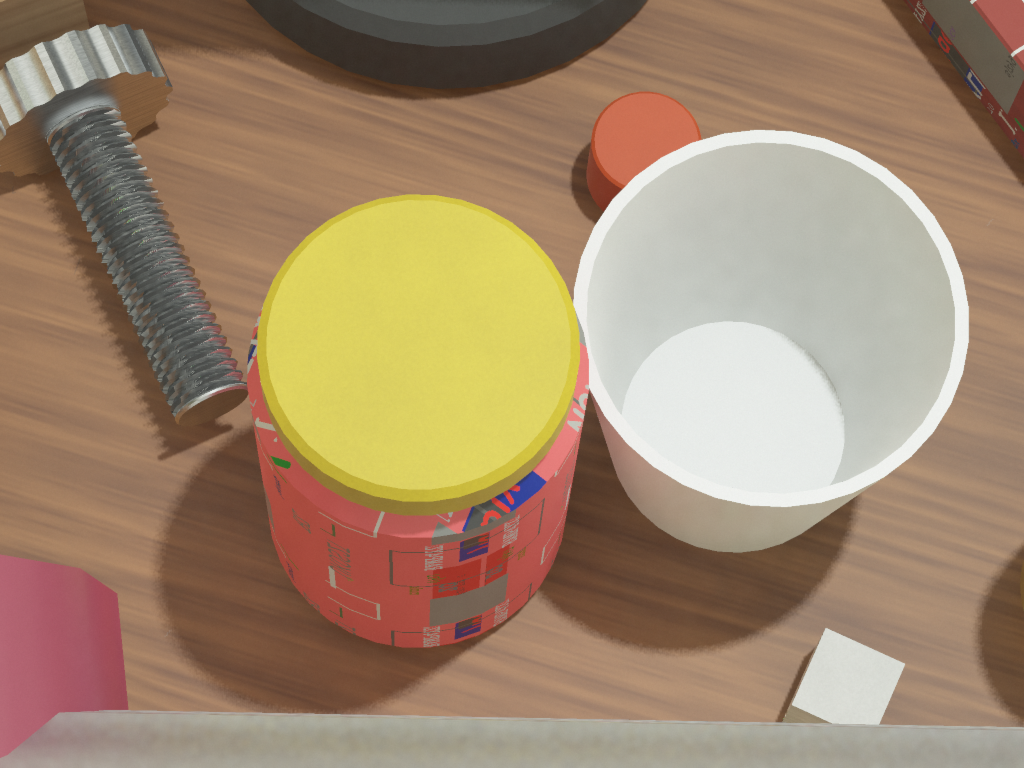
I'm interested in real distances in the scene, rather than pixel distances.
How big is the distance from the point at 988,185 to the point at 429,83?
14.4 centimetres

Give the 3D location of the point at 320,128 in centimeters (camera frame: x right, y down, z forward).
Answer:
(-4.9, -6.5, 81.3)

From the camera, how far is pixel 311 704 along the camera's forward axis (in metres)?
0.769

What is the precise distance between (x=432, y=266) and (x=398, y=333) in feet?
0.053

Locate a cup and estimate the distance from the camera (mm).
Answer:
(766,334), 796 mm

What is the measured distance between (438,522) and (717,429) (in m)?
0.140

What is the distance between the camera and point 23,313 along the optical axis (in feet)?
2.613

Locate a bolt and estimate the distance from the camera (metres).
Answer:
(89,138), 0.776 metres

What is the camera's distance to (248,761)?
556mm

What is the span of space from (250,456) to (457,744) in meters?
0.245

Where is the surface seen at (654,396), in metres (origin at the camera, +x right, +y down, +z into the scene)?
(0.035, 0.003, 0.791)

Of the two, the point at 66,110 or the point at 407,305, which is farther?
the point at 66,110

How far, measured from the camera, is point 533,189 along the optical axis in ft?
2.658

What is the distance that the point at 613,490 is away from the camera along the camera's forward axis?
787 mm

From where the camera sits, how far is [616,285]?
0.738 metres

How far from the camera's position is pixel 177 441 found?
788 mm

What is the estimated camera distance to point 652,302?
770 millimetres

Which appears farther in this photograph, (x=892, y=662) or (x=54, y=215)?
(x=54, y=215)

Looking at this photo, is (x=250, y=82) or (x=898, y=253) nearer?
(x=898, y=253)
